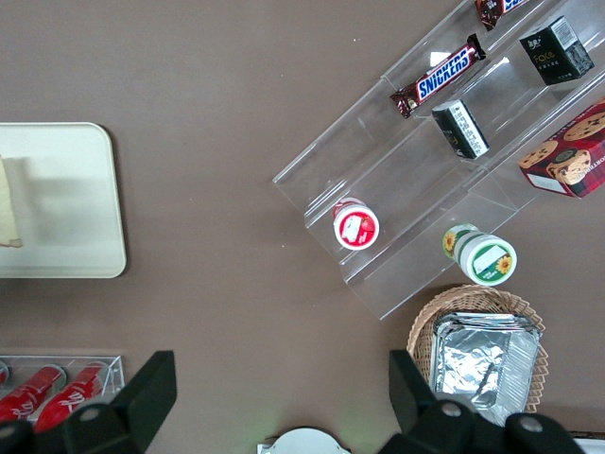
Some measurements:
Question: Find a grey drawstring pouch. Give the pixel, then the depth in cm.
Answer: Grey drawstring pouch not found.

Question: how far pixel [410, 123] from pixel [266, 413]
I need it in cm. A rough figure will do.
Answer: 58

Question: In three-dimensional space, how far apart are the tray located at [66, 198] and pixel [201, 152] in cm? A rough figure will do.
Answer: 24

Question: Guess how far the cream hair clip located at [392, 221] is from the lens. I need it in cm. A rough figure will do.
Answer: Not in the image.

